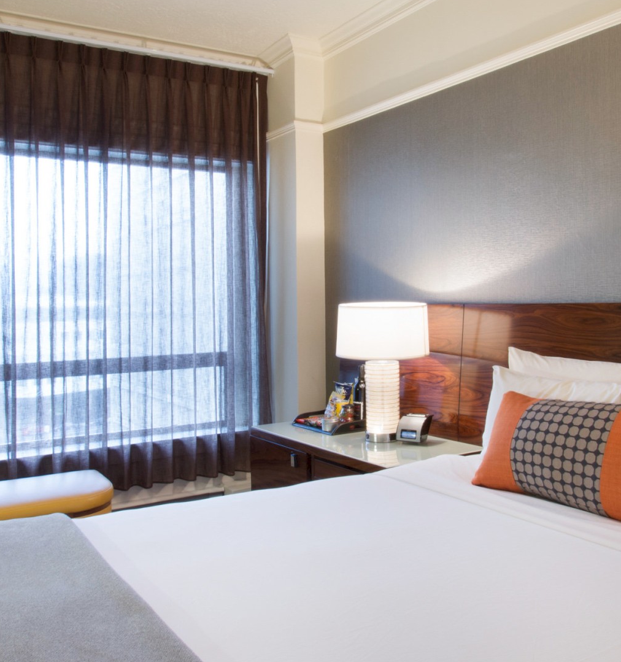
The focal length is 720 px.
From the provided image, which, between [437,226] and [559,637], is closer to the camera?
[559,637]

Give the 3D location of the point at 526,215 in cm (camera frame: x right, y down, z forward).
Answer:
(84, -45, 276)

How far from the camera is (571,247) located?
2.59 metres

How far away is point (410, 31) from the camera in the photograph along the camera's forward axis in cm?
328

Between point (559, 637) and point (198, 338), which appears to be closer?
point (559, 637)

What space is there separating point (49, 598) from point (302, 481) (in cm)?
171

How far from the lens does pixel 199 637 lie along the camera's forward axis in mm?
1299

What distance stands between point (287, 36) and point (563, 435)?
268 centimetres

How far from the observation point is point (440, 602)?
1.40 m

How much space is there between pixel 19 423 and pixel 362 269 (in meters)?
1.84

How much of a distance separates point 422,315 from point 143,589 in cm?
185

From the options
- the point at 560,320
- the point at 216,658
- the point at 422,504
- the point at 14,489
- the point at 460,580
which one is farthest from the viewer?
the point at 14,489

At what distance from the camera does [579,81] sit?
2.54 metres

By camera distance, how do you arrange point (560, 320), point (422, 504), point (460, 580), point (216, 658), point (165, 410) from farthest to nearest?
point (165, 410)
point (560, 320)
point (422, 504)
point (460, 580)
point (216, 658)

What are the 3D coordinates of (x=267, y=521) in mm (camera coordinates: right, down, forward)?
(-113, 504, 1917)

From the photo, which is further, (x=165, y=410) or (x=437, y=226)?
(x=165, y=410)

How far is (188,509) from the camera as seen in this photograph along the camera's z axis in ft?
6.68

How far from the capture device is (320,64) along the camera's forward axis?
3.91 m

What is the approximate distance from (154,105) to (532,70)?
1.99 metres

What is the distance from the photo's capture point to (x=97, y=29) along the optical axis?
11.8ft

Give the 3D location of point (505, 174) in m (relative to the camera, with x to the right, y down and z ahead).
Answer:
(0.78, -0.63, 2.84)

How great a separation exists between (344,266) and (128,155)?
1262 mm

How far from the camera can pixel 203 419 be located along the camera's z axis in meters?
3.92
